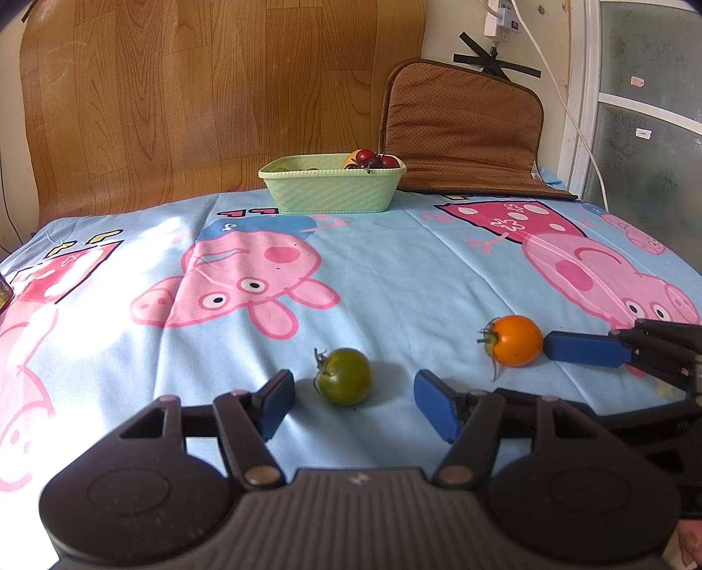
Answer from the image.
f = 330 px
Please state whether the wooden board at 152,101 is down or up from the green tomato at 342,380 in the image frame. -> up
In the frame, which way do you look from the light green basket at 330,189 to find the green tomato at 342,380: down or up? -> down
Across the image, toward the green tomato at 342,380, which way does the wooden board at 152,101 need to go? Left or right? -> right
